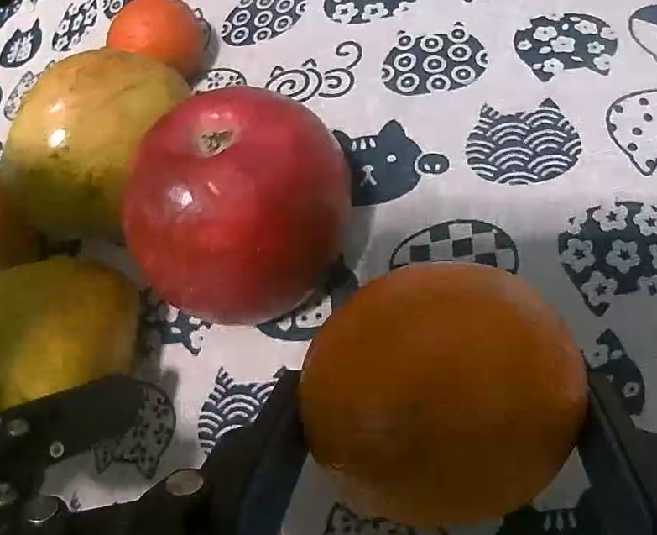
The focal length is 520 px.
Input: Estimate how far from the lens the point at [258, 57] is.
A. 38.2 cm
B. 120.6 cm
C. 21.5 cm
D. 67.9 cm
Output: C.
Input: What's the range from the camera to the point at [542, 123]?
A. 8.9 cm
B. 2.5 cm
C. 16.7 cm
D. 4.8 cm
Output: C.
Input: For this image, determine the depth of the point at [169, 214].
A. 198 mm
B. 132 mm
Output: B.
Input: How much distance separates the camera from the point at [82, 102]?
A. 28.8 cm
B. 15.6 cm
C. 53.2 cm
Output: B.
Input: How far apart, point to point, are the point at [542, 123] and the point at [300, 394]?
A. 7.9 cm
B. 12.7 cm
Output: B.
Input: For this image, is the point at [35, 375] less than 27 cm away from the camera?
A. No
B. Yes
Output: B.
